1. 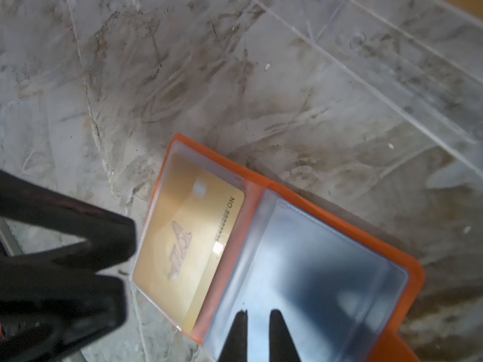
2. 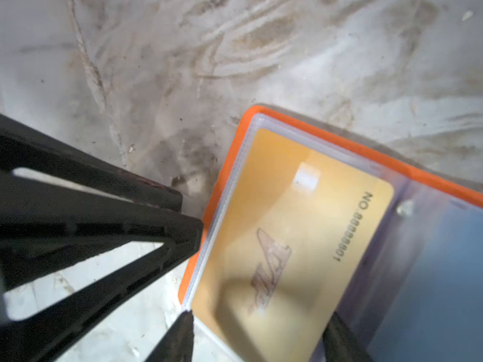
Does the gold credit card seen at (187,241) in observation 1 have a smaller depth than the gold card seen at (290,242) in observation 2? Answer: No
